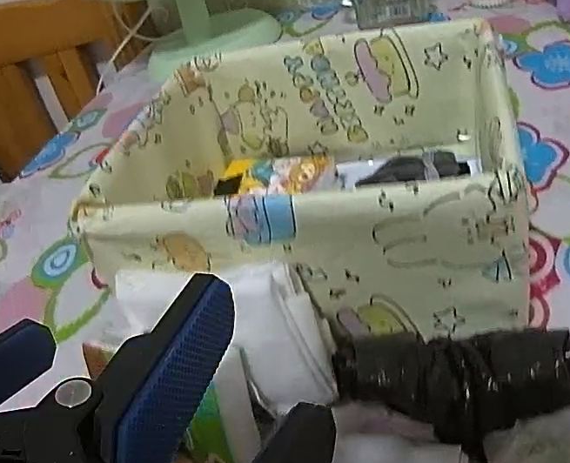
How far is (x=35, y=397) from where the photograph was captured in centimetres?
28.9

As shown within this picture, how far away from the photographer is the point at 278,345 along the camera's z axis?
0.665ft

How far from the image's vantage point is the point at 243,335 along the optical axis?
0.205 meters

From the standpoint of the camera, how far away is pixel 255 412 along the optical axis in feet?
0.722

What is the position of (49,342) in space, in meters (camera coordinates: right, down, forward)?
(-0.082, 0.040, 0.170)

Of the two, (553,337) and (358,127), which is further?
(358,127)

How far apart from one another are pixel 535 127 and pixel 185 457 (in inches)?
11.90

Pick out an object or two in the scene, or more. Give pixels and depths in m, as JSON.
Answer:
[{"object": "fabric bin", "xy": [341, 236], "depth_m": 0.196}, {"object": "black rolled cloth", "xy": [464, 375], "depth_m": 0.193}]

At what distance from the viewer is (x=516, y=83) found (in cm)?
38.9

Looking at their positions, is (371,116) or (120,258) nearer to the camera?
(120,258)

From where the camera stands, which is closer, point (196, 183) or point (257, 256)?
point (257, 256)

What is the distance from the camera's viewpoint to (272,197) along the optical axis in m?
0.193

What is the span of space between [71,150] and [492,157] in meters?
0.450

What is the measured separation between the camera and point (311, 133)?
1.105 ft

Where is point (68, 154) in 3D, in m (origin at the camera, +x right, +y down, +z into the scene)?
(-0.229, -0.069, 0.524)

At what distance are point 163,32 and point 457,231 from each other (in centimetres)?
68.4

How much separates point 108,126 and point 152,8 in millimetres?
281

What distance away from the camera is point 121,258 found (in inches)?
9.21
